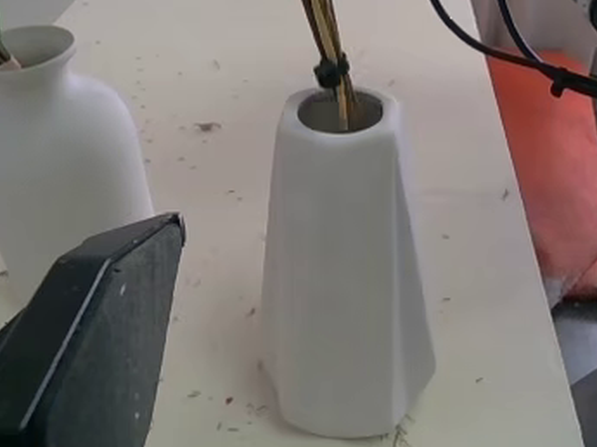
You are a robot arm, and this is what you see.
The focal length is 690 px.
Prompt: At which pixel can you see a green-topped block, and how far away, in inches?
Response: Not found.

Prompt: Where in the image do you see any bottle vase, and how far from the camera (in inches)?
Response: [52, 160], 11.3 in

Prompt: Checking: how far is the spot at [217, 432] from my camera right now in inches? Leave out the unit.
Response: 11.7

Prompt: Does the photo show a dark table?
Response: No.

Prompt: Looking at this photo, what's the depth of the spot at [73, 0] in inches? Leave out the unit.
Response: 26.5

